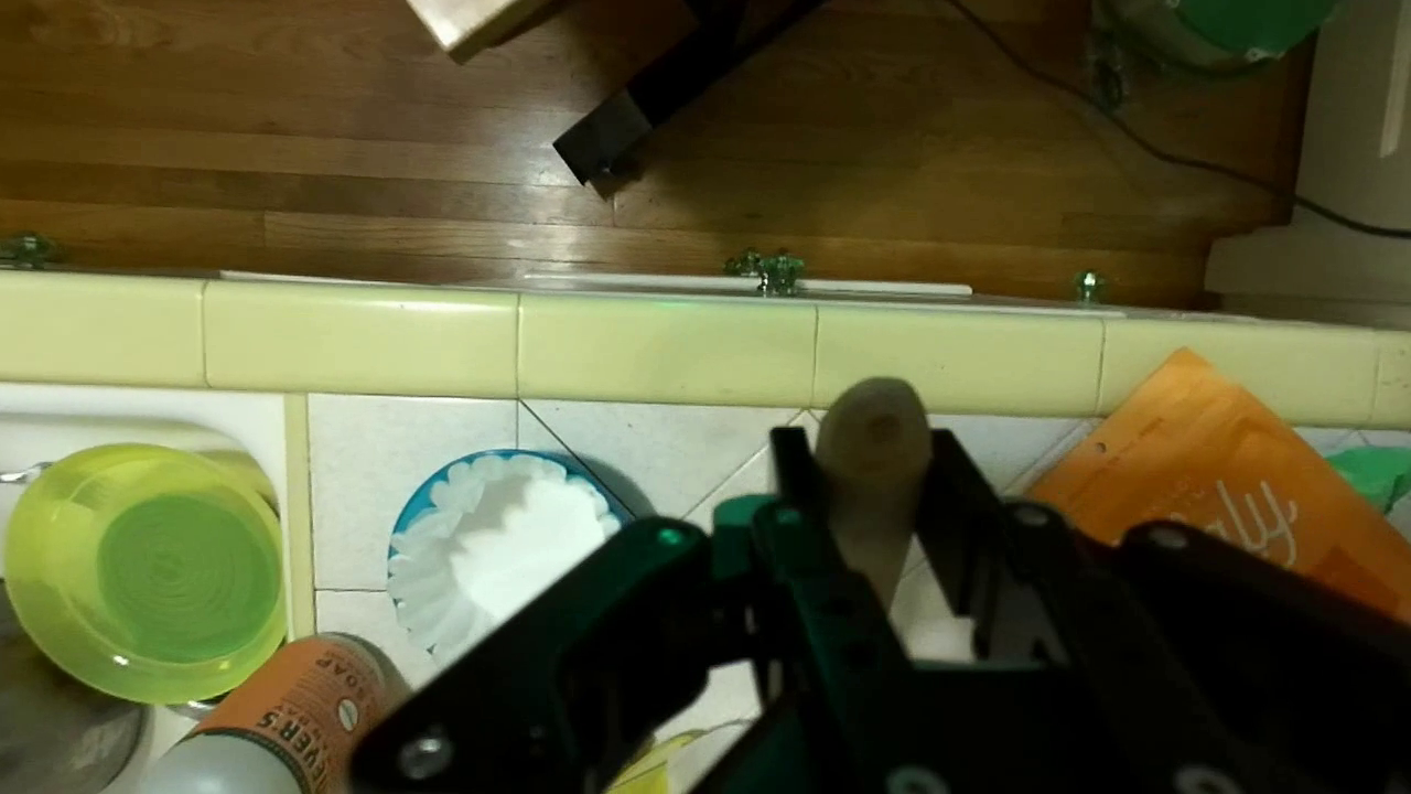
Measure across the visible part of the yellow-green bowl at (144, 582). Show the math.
Physical size ~ 17.9 cm
Edge pixels: (144, 444), (144, 701)
Size in pixels = 701 - 444 = 257 px
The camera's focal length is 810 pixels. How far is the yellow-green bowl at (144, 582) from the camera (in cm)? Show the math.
Distance = focal length * physical size / size in pixels = 810 * 17.9 / 257 = 56.4 cm
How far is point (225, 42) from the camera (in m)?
1.228
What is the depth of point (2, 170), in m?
1.244
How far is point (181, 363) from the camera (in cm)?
40.9
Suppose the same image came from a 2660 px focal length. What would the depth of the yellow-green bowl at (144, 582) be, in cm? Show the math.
Distance = focal length * physical size / size in pixels = 2660 * 17.9 / 257 = 185.3 cm
